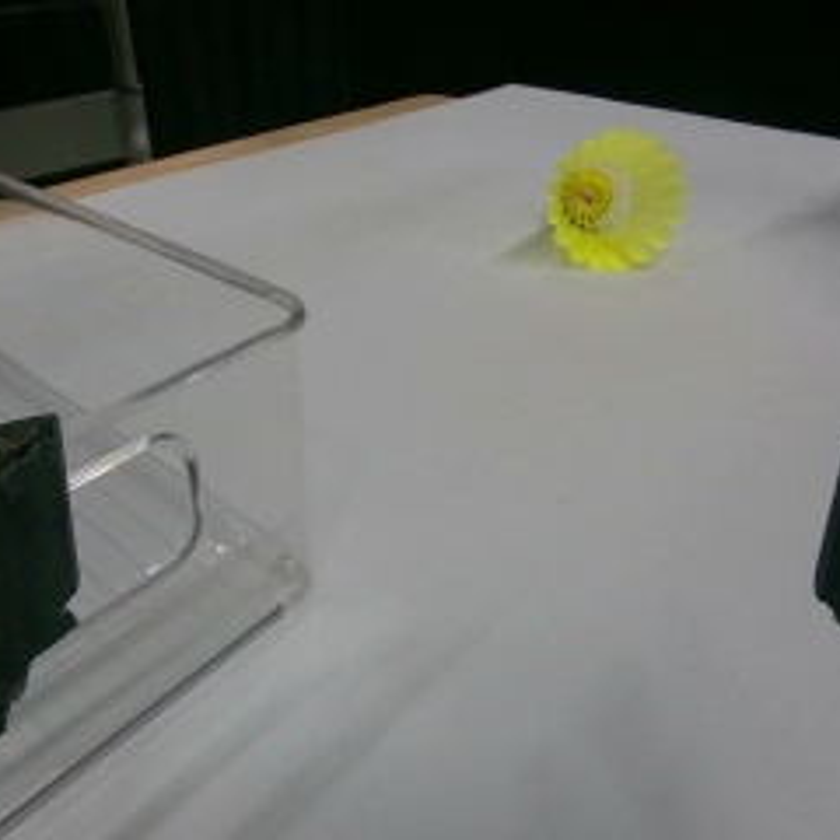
In this image, the depth of the yellow shuttlecock is roughly 36.3cm.
The span of the yellow shuttlecock from edge to edge is 6.3cm.
